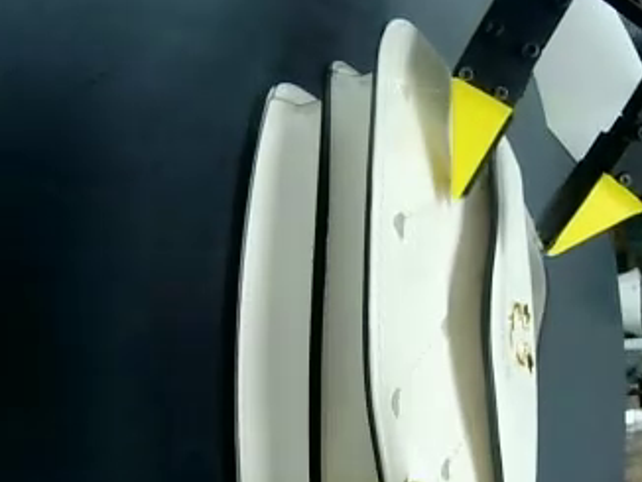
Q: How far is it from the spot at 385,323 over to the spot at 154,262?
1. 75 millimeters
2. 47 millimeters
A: 1
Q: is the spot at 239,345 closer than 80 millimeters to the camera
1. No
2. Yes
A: 1
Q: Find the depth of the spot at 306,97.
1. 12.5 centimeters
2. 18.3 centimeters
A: 2
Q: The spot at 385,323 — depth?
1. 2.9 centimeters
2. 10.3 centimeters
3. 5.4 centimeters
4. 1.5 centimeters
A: 2
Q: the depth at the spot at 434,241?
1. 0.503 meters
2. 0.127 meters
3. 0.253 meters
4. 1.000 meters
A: 2
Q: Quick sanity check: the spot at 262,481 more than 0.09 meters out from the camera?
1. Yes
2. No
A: 1
